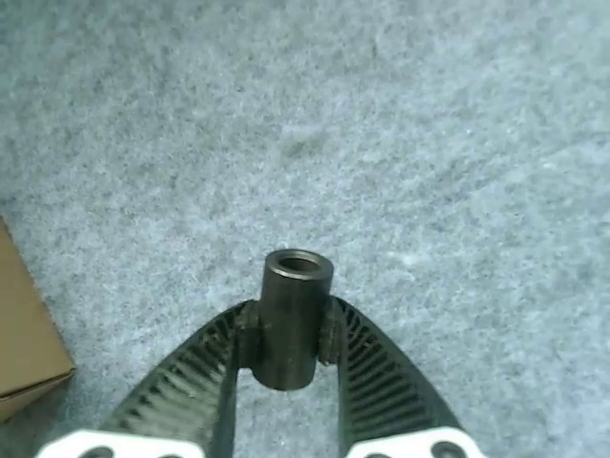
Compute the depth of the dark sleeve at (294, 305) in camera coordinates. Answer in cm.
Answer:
10.9
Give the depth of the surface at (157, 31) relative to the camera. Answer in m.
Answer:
0.173
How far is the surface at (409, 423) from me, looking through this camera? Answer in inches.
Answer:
3.2
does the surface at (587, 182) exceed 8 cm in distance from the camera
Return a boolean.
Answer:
true
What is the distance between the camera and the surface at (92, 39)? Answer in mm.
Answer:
180
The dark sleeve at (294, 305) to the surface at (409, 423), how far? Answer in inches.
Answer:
1.6
